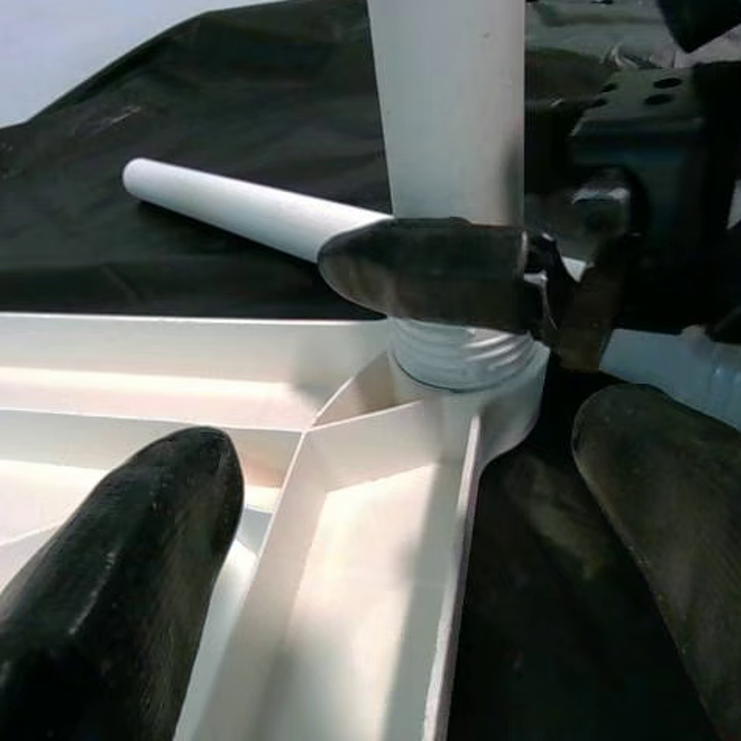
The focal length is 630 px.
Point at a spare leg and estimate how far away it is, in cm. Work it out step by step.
Pixel: (242, 211)
Opposite edges: (246, 237), (258, 184)
Size in the image = sqrt((258 - 246)**2 + (237 - 184)**2) = 54 px
Real size ~ 2.7 cm
Depth = focal length * real size / size in the image = 630 * 2.7 / 54 = 31.5 cm
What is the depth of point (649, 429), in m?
0.085
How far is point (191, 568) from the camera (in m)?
0.078
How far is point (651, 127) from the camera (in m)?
0.123
